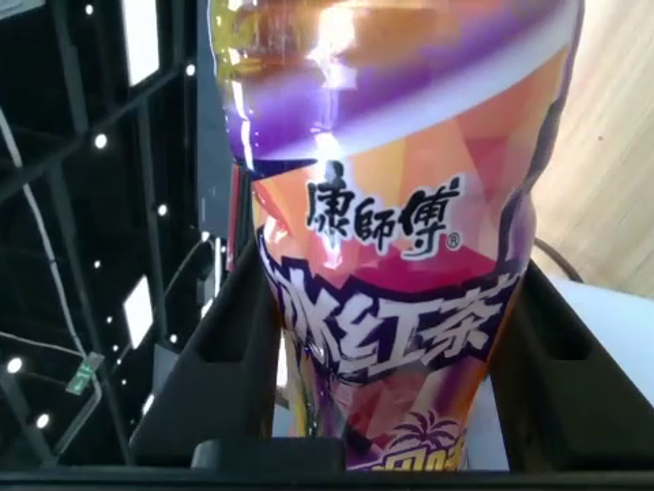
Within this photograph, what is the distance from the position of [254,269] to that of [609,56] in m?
0.32

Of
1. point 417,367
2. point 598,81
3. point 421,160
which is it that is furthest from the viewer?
point 598,81

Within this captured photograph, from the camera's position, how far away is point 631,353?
0.12 meters

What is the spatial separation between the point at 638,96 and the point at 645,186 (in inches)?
2.57

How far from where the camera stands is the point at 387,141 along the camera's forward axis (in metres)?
0.06

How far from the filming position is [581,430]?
2.64 inches

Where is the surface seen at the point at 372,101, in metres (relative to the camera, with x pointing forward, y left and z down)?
(0.060, -0.006, -0.019)

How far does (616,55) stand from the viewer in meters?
0.29

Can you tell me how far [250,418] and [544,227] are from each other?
1.023 feet

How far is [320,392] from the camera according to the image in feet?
0.30

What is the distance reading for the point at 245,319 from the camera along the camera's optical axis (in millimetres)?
92

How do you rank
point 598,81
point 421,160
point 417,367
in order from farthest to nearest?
1. point 598,81
2. point 417,367
3. point 421,160

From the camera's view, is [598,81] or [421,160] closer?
[421,160]

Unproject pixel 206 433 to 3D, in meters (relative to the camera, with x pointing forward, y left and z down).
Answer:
(0.069, 0.018, 0.029)

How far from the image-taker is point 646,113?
9.48 inches

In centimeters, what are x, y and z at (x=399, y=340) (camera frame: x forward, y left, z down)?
(7.9, -1.3, 1.7)

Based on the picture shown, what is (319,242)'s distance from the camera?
0.07m

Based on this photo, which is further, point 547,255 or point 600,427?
point 547,255

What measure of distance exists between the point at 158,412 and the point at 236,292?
30 mm

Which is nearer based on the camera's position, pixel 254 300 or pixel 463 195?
pixel 463 195

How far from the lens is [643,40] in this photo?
264 millimetres
